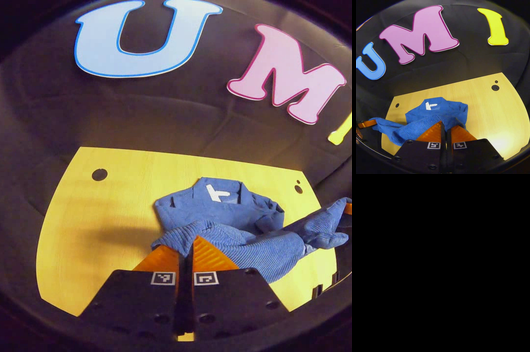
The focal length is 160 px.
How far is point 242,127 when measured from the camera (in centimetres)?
43.9

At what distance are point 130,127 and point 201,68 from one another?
0.897ft

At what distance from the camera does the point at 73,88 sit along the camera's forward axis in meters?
0.278

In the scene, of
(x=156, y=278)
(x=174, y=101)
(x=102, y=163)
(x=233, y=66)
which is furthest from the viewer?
(x=102, y=163)

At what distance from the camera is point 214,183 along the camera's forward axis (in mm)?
503

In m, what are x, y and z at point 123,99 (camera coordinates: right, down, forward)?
(-0.138, -0.224, 0.343)

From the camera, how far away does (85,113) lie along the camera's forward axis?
0.360 metres

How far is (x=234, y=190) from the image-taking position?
50.6cm

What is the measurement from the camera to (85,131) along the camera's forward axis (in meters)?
0.422

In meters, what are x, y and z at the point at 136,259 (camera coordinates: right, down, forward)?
(-0.100, 0.231, 0.322)

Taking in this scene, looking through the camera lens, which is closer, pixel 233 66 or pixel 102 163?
pixel 233 66

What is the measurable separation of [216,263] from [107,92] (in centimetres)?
43.4

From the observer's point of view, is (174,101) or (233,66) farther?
(174,101)

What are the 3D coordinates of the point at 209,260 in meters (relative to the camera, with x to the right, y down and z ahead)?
(0.021, 0.062, 0.086)

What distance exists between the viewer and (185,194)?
0.459m

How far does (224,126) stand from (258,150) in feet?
0.676

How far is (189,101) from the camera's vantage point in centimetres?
36.2

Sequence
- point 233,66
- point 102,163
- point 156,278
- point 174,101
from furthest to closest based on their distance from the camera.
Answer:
point 102,163 → point 174,101 → point 233,66 → point 156,278

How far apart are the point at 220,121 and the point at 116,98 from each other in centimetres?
30.0

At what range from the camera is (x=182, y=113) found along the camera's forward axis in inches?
15.55

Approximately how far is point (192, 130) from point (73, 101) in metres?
0.371

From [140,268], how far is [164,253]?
0.079ft

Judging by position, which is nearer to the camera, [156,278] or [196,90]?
[156,278]
